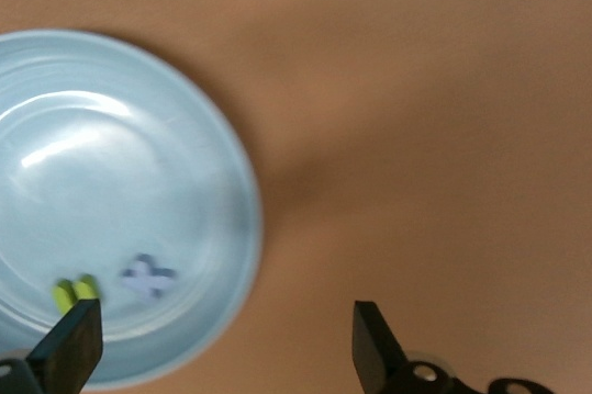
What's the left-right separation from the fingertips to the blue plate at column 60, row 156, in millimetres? 96 millimetres left, approximately.
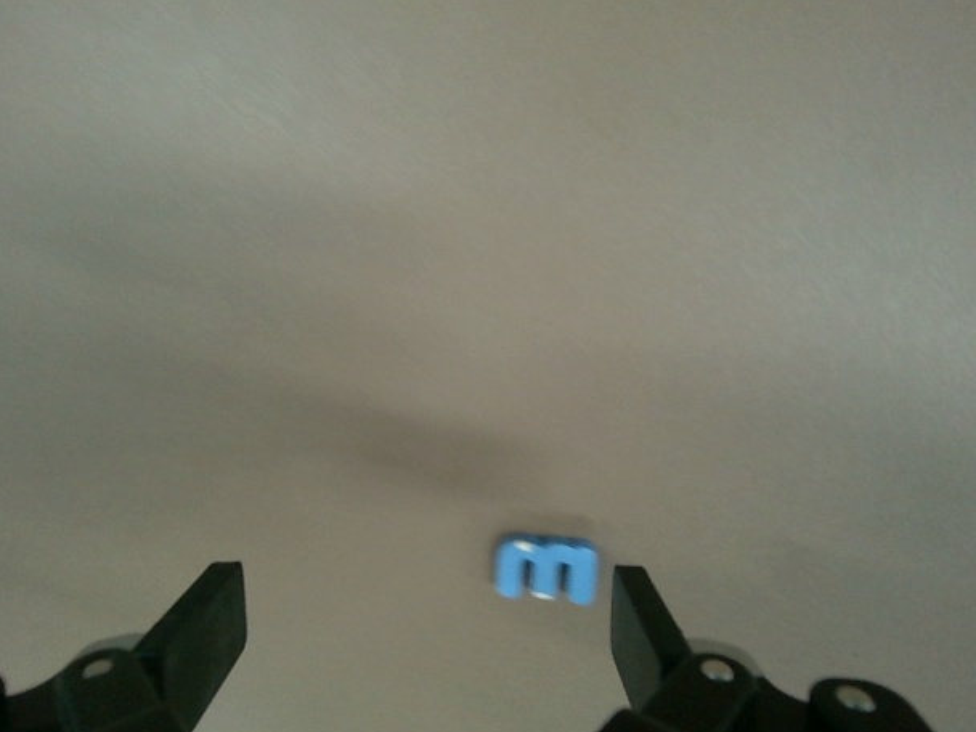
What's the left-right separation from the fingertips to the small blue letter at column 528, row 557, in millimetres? 34 millimetres right, approximately.
